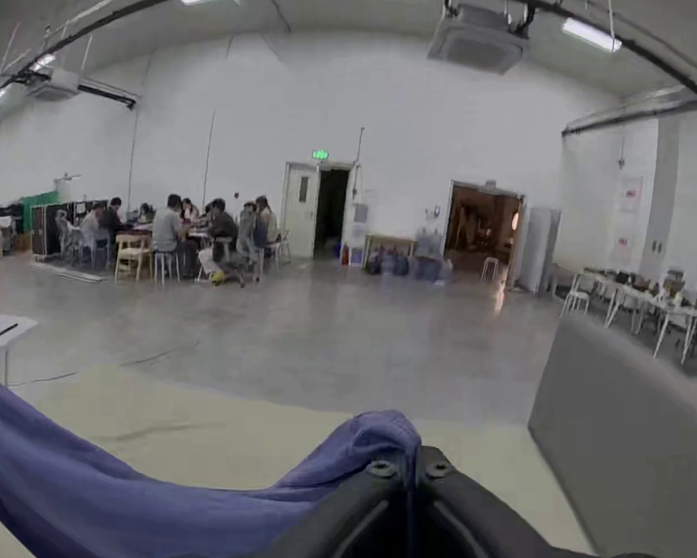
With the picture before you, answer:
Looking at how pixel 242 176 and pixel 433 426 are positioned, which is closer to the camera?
pixel 433 426

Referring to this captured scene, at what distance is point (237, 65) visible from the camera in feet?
20.409

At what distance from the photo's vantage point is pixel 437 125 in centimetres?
607.8

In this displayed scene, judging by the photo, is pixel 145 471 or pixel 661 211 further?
pixel 661 211

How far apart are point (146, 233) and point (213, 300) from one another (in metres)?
2.054

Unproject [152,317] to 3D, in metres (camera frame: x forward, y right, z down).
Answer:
(3.160, -2.171, 0.365)

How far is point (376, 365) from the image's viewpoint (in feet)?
8.640

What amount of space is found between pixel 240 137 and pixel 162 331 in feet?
17.021

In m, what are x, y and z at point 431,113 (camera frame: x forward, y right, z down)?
(6.040, 1.577, -3.476)

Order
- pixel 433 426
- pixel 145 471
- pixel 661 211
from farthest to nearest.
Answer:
1. pixel 661 211
2. pixel 433 426
3. pixel 145 471

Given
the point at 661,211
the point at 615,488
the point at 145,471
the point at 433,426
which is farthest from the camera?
the point at 661,211

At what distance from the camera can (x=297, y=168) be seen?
21.917 ft

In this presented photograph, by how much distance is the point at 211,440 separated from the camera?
91.0cm

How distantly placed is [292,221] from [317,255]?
1024 mm

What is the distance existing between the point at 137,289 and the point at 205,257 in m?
1.130

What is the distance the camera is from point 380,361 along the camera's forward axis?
8.883 feet

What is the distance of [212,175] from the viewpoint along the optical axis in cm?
680.1

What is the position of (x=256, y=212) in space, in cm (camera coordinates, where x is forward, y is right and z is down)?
(520.4, -153.2, -110.9)

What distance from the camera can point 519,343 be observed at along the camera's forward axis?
10.831 feet

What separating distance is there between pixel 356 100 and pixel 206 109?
135.51 inches

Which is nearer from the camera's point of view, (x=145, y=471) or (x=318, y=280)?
(x=145, y=471)

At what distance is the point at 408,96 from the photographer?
19.743 ft

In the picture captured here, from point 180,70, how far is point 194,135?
1960 mm
